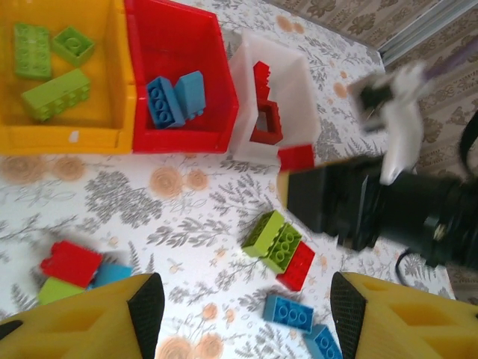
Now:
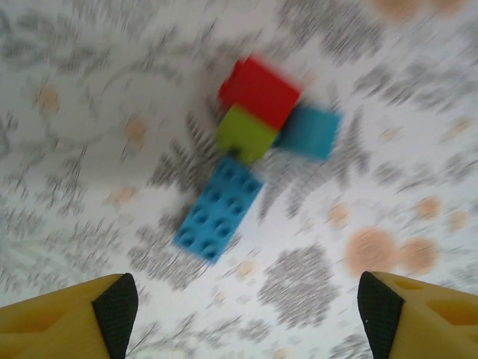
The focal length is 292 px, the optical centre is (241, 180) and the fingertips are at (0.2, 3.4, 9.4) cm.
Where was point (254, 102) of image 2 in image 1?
[65, 272]
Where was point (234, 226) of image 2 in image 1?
out of view
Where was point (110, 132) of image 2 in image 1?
out of view
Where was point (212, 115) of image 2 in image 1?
[36, 281]
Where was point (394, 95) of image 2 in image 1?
[174, 242]
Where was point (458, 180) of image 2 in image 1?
[226, 287]
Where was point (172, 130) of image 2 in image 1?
out of view
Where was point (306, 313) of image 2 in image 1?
out of view
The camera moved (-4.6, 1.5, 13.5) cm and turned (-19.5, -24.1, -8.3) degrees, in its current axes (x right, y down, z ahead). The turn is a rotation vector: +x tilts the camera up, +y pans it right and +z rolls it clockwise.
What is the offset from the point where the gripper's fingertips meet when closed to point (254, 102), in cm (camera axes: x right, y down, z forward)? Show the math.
Match in image 1: (65, 272)
Lens distortion: small
With the camera's turn undone = (65, 272) rotated by (19.5, 24.1, 8.3) degrees = (206, 150)
Parallax in x = 206 - 254 = -48 px
Pixels from centre = 206 - 241 = -35 px
Depth = (focal length · move right - pixels from centre · move ahead) / parallax = (292 · (-4.6) - (-35) · 13.5) / (-48) = (-1343.2 - (-472.5)) / (-48) = -870.7 / (-48) = 18.1 cm
Right of the camera = (x - centre x) · depth / focal length = (254 - 241) · 18.1 / 292 = 0.8 cm
Down from the camera = (y - centre y) · depth / focal length = (102 - 180) · 18.1 / 292 = -4.8 cm
Offset = (right, down, depth) - fingertips = (0.8, -4.8, 18.1) - (0.2, 3.4, 9.4) = (0.6, -8.2, 8.7) cm
Is that point where the fingertips would close? no
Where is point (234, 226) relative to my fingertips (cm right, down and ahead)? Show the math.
Match in image 1: out of view, so can't triangulate
Depth by eye ≈ 18.6 cm
Right of the camera = (x - centre x) · depth / focal length = (234 - 241) · 18.6 / 292 = -0.4 cm
Down from the camera = (y - centre y) · depth / focal length = (226 - 180) · 18.6 / 292 = 2.9 cm
Offset = (right, down, depth) - fingertips = (-0.4, 2.9, 18.6) - (0.2, 3.4, 9.4) = (-0.6, -0.5, 9.2) cm
Is that point where the fingertips would close? no
